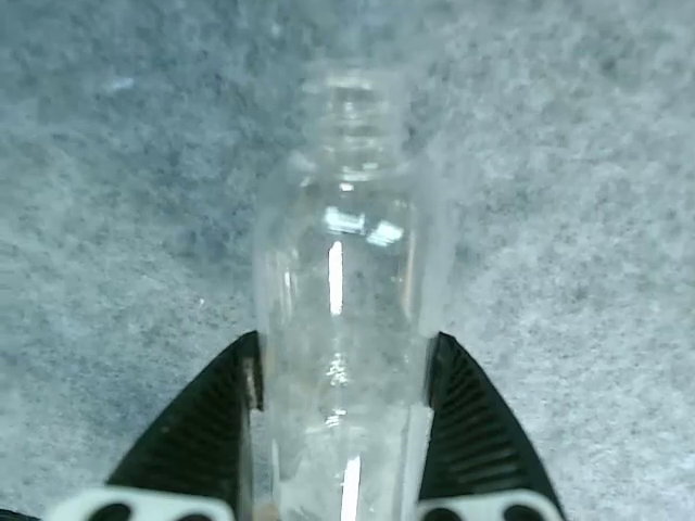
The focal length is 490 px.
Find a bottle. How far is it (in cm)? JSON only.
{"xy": [341, 244], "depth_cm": 11.4}
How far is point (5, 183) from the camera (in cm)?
12.4
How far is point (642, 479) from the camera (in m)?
0.159
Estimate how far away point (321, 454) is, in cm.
14.3
